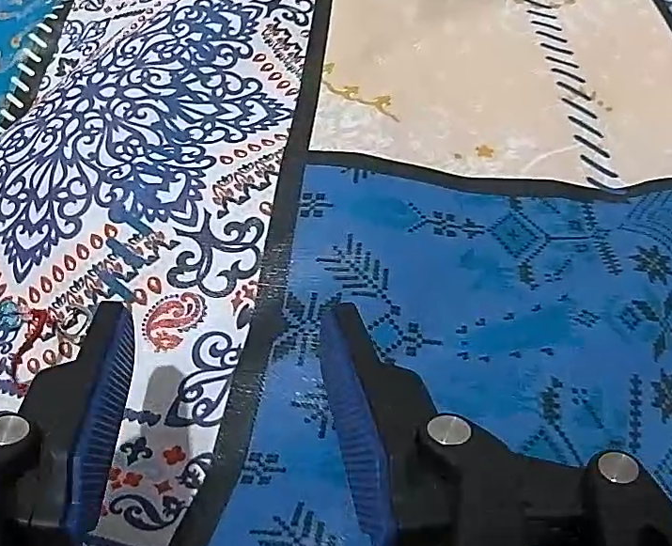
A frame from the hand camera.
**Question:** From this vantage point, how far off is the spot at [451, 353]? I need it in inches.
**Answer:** 5 inches

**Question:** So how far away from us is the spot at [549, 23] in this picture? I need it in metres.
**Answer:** 0.24 metres

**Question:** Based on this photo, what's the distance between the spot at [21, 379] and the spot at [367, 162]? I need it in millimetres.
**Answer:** 118 millimetres

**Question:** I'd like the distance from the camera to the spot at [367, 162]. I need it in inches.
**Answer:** 7 inches

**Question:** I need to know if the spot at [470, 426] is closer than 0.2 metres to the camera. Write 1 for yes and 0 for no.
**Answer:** 1

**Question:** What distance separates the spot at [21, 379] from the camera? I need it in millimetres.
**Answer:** 138 millimetres

